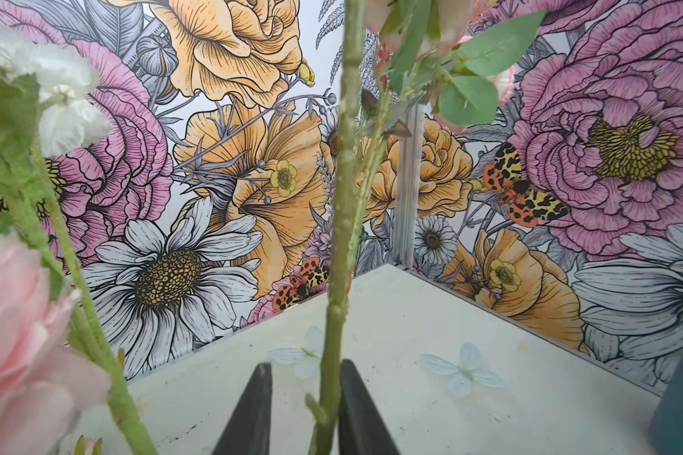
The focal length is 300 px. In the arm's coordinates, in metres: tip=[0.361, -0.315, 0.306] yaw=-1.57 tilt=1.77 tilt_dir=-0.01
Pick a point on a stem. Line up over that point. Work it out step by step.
Stem: pixel (326, 426)
Spot straight below the gripper: (304, 444)
Gap right in the image ≈ 0.007 m
Gap up in the image ≈ -0.004 m
Image right, in the arm's axes = (cos(yaw), sin(yaw)) = (cos(-1.57), sin(-1.57)) = (0.001, -1.000)
Image up, in the arm's axes = (-sin(yaw), cos(yaw)) = (1.000, 0.001)
Move = gap right × image right + gap up × image up = 0.007 × (0.001, -1.000) + (-0.004) × (1.000, 0.001) = (-0.004, -0.007) m
Target = tip + move = (0.361, -0.315) + (-0.004, -0.007) = (0.357, -0.322) m
Length of the move = √((-0.004)² + (-0.007)²) = 0.008 m
Lined up to begin with (within 0.02 m)? 0.008 < 0.02, so yes
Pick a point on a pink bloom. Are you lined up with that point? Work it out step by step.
Pink bloom: pixel (113, 181)
Spot straight below the gripper: (304, 444)
Gap right in the image ≈ -0.261 m
Gap up in the image ≈ 0.345 m
Image right, in the arm's axes = (cos(yaw), sin(yaw)) = (cos(-1.57), sin(-1.57)) = (0.001, -1.000)
Image up, in the arm's axes = (-sin(yaw), cos(yaw)) = (1.000, 0.001)
Move = gap right × image right + gap up × image up = -0.261 × (0.001, -1.000) + 0.345 × (1.000, 0.001) = (0.345, 0.261) m
Target = tip + move = (0.361, -0.315) + (0.345, 0.261) = (0.706, -0.054) m
Length of the move = √(0.345² + 0.261²) = 0.433 m
Lined up (within 0.02 m)? 0.433 ≥ 0.02, so no
